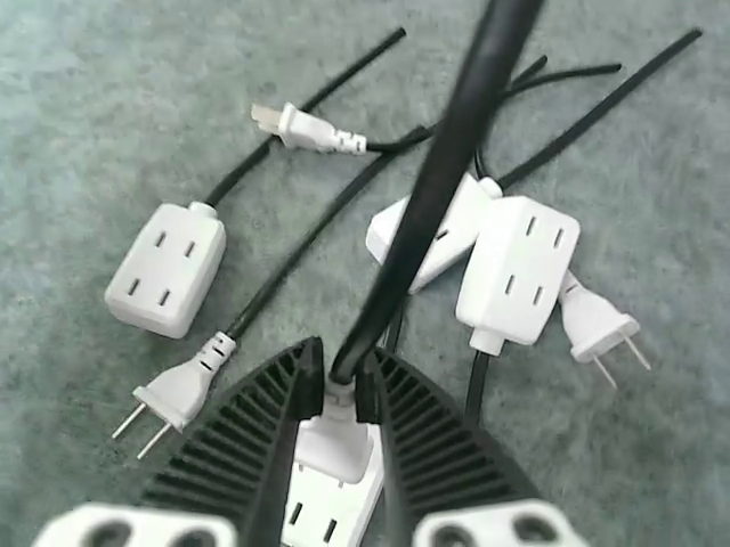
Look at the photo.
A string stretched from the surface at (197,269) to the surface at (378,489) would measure 10.5 centimeters.
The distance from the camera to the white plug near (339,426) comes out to 12.8 centimeters.
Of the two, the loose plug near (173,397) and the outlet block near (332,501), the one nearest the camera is the outlet block.
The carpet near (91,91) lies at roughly 26.9 centimeters from the camera.
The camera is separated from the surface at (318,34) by 27.2 centimeters.
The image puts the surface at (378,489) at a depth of 16.6 centimeters.
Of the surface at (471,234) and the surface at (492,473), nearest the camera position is the surface at (492,473).
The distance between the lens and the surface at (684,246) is 20.9 centimeters.
